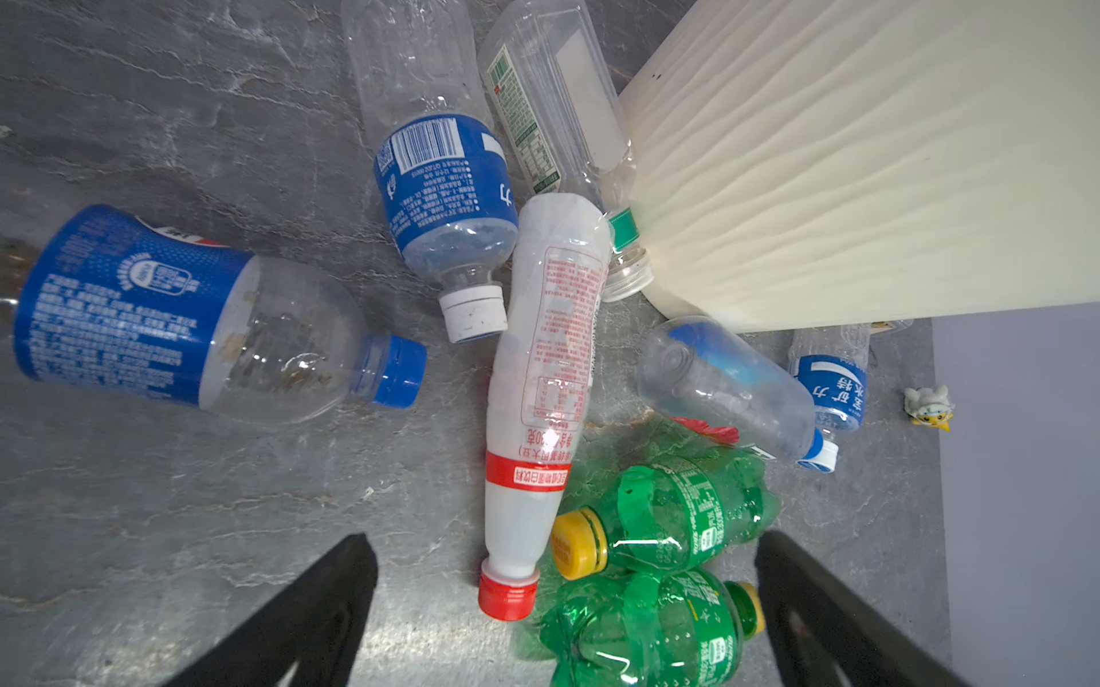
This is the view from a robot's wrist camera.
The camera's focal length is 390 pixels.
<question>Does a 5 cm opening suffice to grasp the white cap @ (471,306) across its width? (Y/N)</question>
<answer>Y</answer>
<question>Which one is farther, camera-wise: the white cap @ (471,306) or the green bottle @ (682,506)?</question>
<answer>the green bottle</answer>
